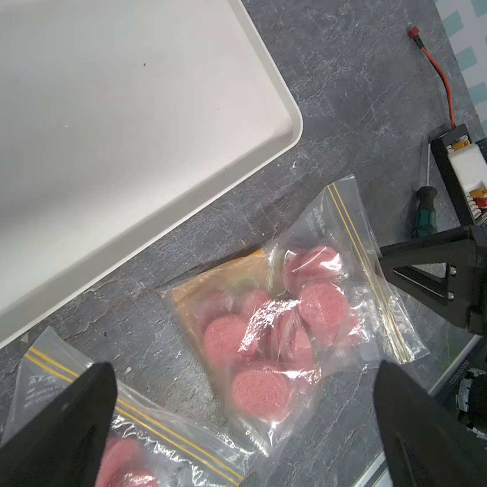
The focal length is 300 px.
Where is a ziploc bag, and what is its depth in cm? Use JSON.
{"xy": [295, 314], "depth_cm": 26.9}
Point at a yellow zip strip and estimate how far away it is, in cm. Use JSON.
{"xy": [369, 280], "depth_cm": 29.0}
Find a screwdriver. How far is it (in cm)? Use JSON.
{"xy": [425, 214], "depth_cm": 37.6}
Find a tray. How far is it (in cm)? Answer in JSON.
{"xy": [46, 99], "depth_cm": 23.0}
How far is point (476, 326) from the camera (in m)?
0.24
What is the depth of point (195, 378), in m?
0.25
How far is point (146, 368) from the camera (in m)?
0.24
